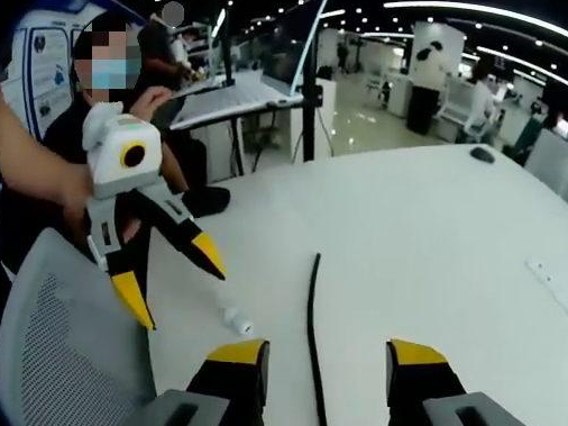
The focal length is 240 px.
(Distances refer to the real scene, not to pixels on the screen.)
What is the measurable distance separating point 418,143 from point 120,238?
3.272 metres

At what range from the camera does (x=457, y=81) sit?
1.916 m

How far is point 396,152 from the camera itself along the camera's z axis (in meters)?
0.590

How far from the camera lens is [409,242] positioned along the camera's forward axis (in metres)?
0.324

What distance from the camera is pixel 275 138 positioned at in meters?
2.317

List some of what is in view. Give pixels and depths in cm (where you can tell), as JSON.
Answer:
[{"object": "cable", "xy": [312, 341]}, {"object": "gland", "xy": [234, 317], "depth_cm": 24.8}]

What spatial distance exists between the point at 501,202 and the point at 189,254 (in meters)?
0.644

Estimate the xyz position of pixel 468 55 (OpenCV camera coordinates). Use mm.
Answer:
(3825, -3626, 3154)

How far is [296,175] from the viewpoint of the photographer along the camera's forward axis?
0.492 metres

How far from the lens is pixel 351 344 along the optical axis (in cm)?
21.3

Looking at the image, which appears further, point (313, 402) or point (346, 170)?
point (346, 170)

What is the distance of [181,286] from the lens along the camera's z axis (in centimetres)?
28.8

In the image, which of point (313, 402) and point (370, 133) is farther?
point (370, 133)

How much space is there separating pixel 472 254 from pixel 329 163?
14.19 inches

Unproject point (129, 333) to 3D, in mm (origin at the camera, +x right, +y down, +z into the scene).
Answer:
(-201, 143, 224)

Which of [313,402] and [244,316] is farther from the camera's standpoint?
[244,316]

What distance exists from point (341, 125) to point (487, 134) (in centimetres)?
203.5

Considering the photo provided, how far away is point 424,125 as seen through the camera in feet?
9.215
